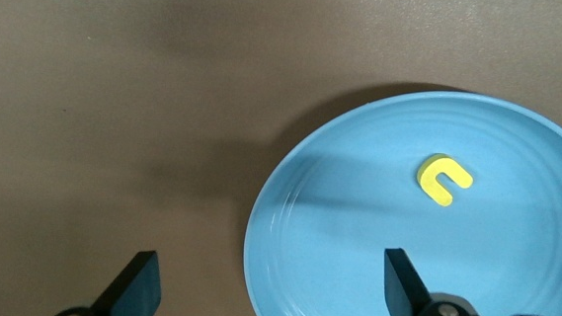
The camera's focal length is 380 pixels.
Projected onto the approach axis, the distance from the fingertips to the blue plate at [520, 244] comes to 2.0 inches.
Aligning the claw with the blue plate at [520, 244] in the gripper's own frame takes 5.5 inches right and 0.8 inches down.
